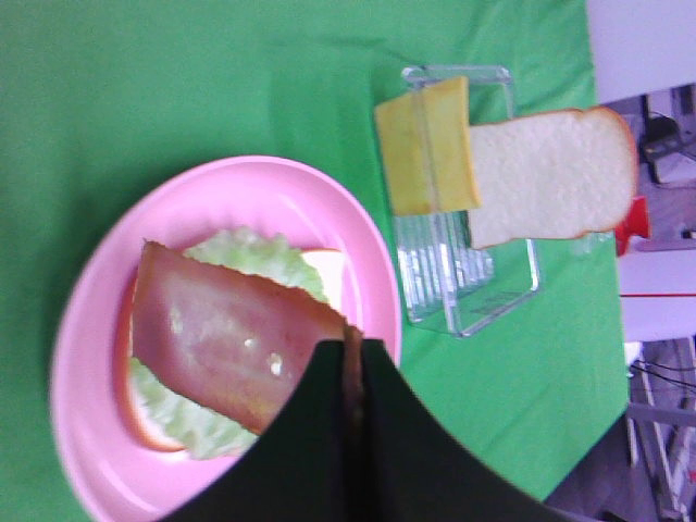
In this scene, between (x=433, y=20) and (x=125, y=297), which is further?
(x=433, y=20)

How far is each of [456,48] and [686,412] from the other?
247.4cm

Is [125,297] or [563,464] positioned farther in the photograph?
[563,464]

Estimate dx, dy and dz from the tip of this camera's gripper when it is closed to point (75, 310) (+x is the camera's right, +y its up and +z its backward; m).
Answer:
(-0.110, 0.002, -0.100)

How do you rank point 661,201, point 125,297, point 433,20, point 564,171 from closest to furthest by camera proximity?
point 125,297
point 564,171
point 433,20
point 661,201

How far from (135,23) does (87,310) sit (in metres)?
0.150

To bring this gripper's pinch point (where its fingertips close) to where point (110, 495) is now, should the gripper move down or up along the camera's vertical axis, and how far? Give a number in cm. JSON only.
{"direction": "down", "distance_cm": 7.8}

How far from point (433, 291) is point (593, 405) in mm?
341

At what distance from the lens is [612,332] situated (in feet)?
2.291

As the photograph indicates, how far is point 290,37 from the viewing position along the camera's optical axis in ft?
1.156

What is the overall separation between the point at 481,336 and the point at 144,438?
320mm

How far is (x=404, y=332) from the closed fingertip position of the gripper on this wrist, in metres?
0.296

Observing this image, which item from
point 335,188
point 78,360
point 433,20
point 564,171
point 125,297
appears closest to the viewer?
point 78,360

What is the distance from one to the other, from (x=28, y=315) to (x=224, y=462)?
0.412 ft

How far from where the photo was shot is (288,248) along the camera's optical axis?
0.304m

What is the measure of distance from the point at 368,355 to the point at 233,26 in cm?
27.1

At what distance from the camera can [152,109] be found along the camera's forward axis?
282 mm

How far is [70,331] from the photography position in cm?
22.0

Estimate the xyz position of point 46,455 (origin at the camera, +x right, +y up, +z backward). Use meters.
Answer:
(-0.130, -0.095, -0.235)

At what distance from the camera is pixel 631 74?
0.756m

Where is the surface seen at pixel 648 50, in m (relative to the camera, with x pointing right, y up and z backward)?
(0.414, 0.255, -0.741)

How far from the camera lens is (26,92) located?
242mm

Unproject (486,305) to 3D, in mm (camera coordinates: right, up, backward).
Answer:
(116, -56, -442)

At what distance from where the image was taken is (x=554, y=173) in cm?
42.5

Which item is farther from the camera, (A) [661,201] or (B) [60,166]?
(A) [661,201]

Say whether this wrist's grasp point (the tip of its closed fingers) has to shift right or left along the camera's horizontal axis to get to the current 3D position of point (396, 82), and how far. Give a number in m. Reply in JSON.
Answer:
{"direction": "right", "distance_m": 0.040}

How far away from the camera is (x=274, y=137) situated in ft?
1.105
